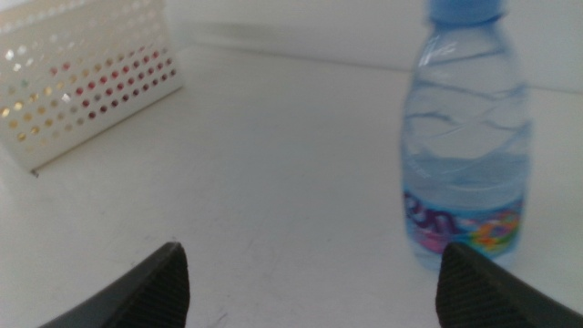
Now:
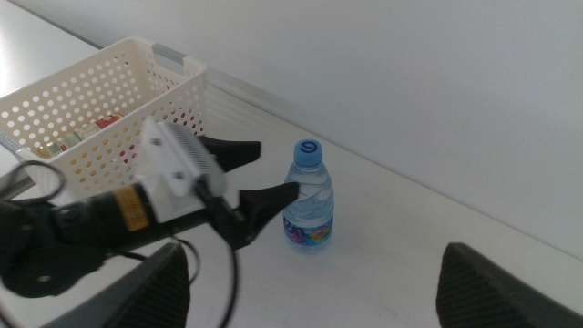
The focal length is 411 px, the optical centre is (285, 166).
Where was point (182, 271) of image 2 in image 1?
on the gripper
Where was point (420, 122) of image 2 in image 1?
out of view
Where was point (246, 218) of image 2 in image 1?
moved
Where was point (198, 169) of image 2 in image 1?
moved
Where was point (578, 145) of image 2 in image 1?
out of view
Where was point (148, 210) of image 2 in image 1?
moved
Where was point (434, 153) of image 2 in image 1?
hidden
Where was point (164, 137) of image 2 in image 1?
moved
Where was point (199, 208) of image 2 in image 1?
moved
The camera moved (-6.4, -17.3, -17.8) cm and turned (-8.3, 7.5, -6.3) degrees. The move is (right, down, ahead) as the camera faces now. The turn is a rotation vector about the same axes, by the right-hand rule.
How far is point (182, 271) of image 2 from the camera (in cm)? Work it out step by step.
Match in image 1: it moves with the camera, so can't triangulate
Estimated depth ≈ 11.4 cm
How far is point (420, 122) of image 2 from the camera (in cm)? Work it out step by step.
Match in image 1: out of view, so can't triangulate
Estimated depth ≈ 58.0 cm
